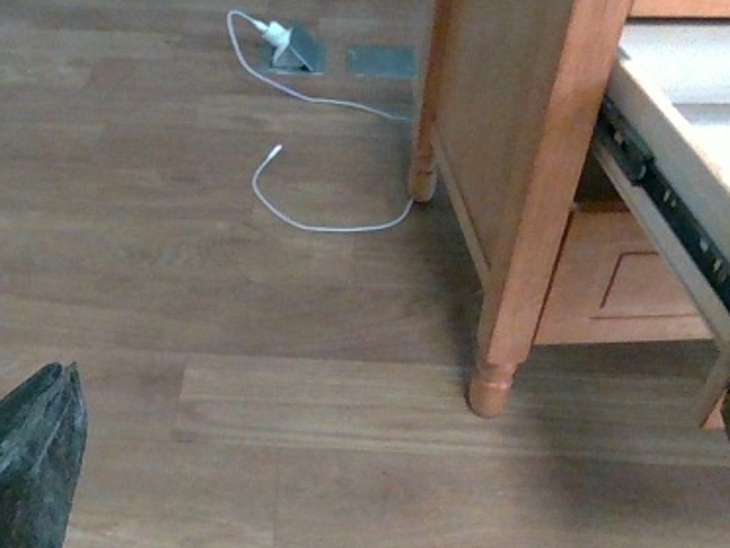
what is distance of the grey adapter located at 294,51 to the camera
Answer in mm. Answer: 1281mm
Let me know the depth of the spot at pixel 249,171. Answer in mm. Answer: 1048mm
Which one is deeper in the image, the spot at pixel 656,132 or the spot at pixel 44,282? Answer: the spot at pixel 44,282
Which is farther out, the spot at pixel 208,392 or the spot at pixel 124,237? Answer: the spot at pixel 124,237
Range to the spot at pixel 400,175, in mm? Answer: 1069mm
Check whether the distance from the camera to the spot at pixel 151,247 exceeds 600mm. Answer: yes
